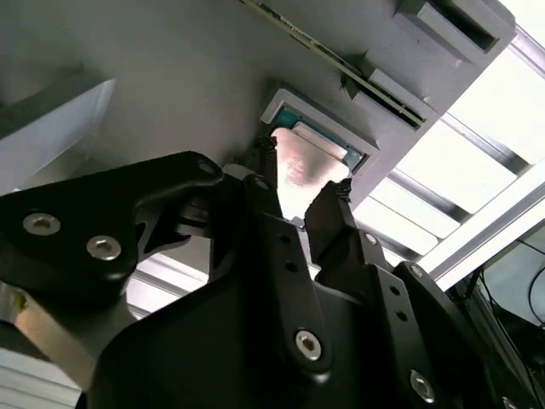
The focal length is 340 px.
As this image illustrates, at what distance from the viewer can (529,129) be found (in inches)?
6.71

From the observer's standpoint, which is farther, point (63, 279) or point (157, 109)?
point (157, 109)

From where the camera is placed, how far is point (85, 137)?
0.176 m

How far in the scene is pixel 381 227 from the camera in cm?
21.0

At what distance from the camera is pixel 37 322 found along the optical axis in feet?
0.199

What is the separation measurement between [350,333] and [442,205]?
15.0 centimetres

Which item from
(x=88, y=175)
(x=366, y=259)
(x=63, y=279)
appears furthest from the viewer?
(x=366, y=259)

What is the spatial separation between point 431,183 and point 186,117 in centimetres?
13.8

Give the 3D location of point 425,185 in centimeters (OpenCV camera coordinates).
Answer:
(8.8, -1.0, 19.2)

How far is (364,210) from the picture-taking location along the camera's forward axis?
0.667 ft

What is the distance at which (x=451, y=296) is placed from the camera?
960 millimetres

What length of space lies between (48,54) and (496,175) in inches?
9.29

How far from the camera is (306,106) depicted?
0.493 feet

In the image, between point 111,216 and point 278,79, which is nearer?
point 111,216

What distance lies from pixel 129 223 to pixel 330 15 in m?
0.119

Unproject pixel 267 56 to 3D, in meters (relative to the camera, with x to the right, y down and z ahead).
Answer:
(-0.001, -0.065, 0.150)

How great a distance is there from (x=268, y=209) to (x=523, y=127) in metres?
0.150

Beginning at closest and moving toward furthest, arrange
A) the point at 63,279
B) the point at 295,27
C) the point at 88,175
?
1. the point at 63,279
2. the point at 88,175
3. the point at 295,27

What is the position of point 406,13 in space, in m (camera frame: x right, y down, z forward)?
(0.053, -0.074, 0.130)

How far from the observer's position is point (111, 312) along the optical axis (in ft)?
0.220

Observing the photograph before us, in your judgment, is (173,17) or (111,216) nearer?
(111,216)

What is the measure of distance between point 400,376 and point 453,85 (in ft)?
0.449

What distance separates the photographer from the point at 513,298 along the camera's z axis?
123.9 centimetres
